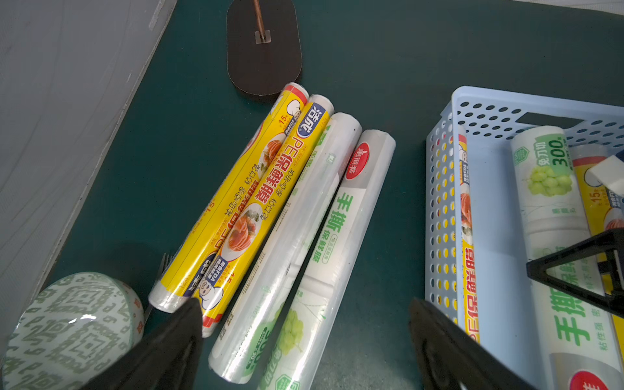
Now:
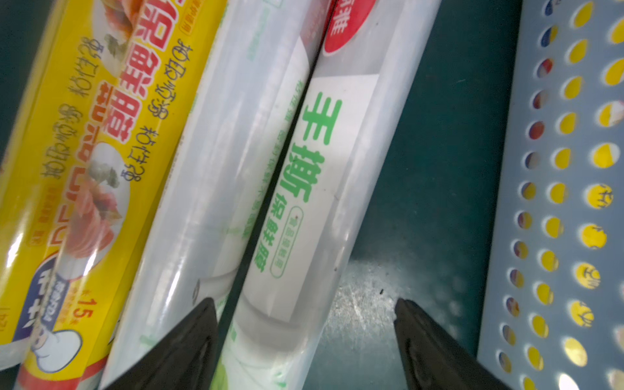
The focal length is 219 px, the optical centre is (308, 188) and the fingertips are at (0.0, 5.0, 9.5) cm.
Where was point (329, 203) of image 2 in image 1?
[347, 233]
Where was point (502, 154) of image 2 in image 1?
[426, 227]
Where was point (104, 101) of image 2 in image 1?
[253, 187]
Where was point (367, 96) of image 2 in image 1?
[362, 195]
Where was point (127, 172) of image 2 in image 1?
[262, 215]
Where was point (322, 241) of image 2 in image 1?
[344, 249]
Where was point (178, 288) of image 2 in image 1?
[282, 266]
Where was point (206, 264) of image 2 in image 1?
[293, 257]
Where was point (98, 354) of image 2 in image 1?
[226, 304]
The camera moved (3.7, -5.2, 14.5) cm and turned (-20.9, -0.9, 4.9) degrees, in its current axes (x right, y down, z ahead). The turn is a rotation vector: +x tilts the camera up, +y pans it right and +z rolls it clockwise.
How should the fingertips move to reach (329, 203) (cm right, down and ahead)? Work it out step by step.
Match in image 1: (347, 233)
Lens distortion: small, but non-square pixels can throw off triangulation
Depth by eye ~ 9.3 cm
Right of the camera = (x - centre x) * depth / focal length = (329 - 308) * 9.3 / 219 = 0.9 cm
Down from the camera = (y - centre y) * depth / focal length = (203 - 188) * 9.3 / 219 = 0.6 cm
Offset = (right, down, depth) - fingertips = (0.9, 0.6, 9.3) - (0.0, 5.0, 9.5) = (0.9, -4.4, -0.2) cm
Between the fingers? no
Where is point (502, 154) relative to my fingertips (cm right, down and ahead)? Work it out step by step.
Match in image 1: (426, 227)
Lens distortion: small
With the camera's turn undone = (426, 227) rotated by (20.9, 0.9, -4.9) degrees = (431, 136)
Shift in x = 431 - 502 = -71 px
Pixels from centre = 431 - 308 = 123 px
Depth = (focal length * move right - pixels from centre * move ahead) / shift = (219 * 3.7 - 123 * 14.5) / (-71) = (810.3 - 1783.5) / (-71) = -973.2 / (-71) = 13.7 cm
Right of the camera = (x - centre x) * depth / focal length = (502 - 308) * 13.7 / 219 = 12.1 cm
Down from the camera = (y - centre y) * depth / focal length = (154 - 188) * 13.7 / 219 = -2.1 cm
Offset = (right, down, depth) - fingertips = (12.1, -2.1, 13.7) - (0.0, 5.0, 9.5) = (12.1, -7.1, 4.2) cm
Between the fingers? no
